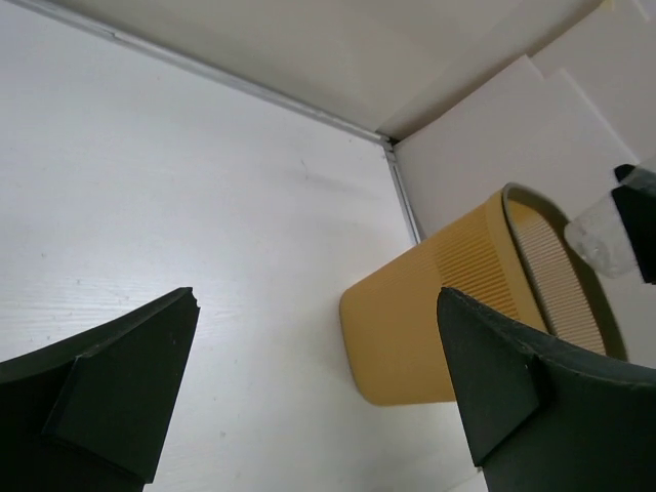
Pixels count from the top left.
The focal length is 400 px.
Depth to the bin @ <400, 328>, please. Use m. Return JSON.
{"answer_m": 0.534}
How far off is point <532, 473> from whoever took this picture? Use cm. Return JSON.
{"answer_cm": 8.1}
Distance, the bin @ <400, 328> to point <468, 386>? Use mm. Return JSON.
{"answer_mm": 426}
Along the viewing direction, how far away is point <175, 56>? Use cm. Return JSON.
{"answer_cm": 63.3}
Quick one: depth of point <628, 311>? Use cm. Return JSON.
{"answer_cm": 66.1}
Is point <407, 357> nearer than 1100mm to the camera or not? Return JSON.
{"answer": true}
